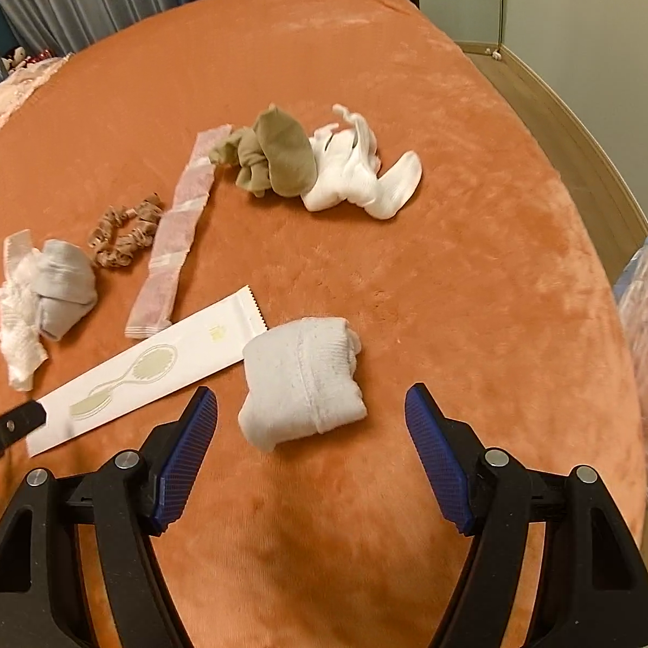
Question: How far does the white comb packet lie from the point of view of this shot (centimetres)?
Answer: 19.7

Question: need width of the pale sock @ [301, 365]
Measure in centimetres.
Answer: 5.2

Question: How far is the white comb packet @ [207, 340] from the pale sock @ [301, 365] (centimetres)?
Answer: 7.6

